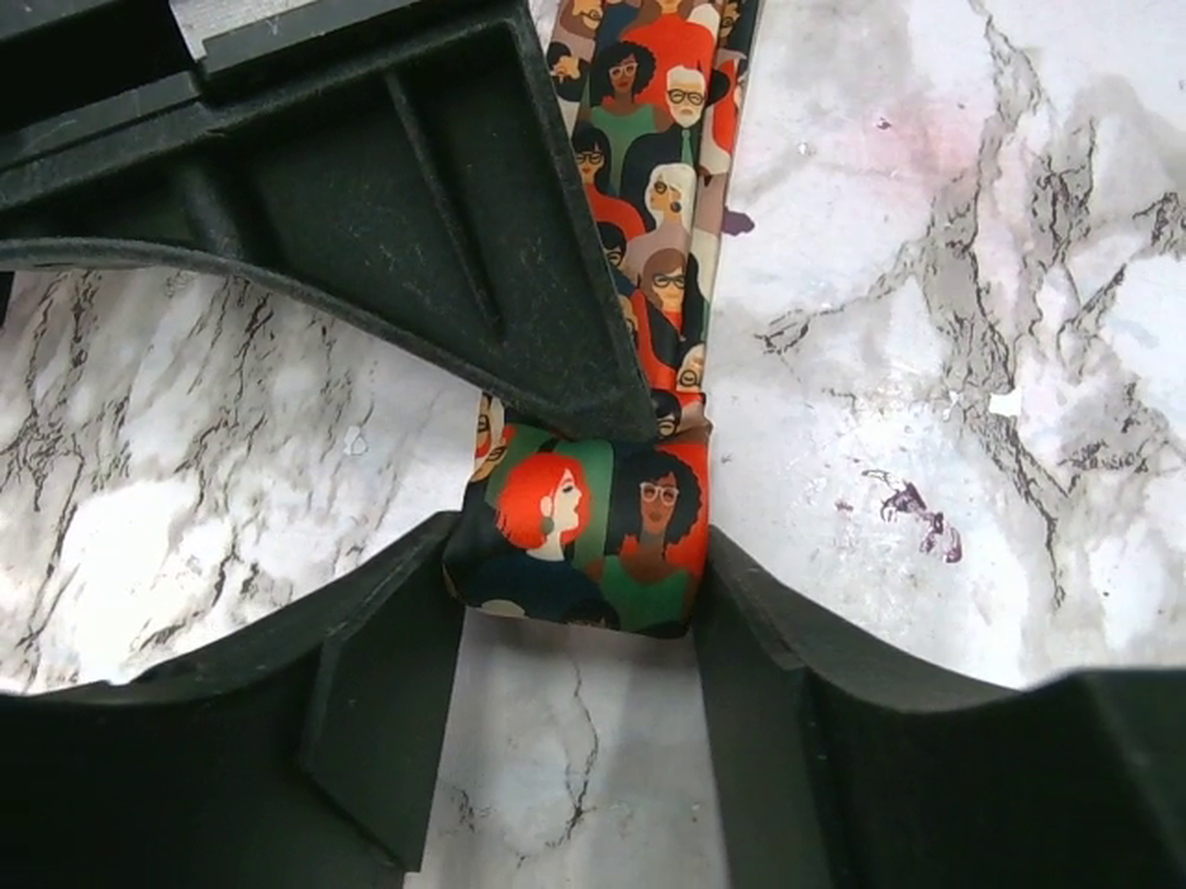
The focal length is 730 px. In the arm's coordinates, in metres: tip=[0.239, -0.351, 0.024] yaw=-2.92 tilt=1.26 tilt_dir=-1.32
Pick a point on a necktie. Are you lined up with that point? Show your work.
Necktie: pixel (579, 532)
Where the gripper would land if lowered straight down: (567, 544)
Gap right in the picture: about 0.005 m
Gap up in the picture: about -0.004 m
Picture right, in the arm's axes = (cos(yaw), sin(yaw)) = (cos(-2.92), sin(-2.92)) = (-0.976, -0.220)
Picture up, in the arm's axes = (-sin(yaw), cos(yaw)) = (0.220, -0.976)
Move = gap right * picture right + gap up * picture up = 0.005 * (-0.976, -0.220) + (-0.004) * (0.220, -0.976) = (-0.006, 0.003) m
New position = tip + move = (0.239, -0.351) + (-0.006, 0.003) = (0.233, -0.348) m
Length of the move = sqrt((-0.006)^2 + 0.003^2) = 0.007 m
Lined up (within 0.02 m)? 0.007 < 0.02, so yes
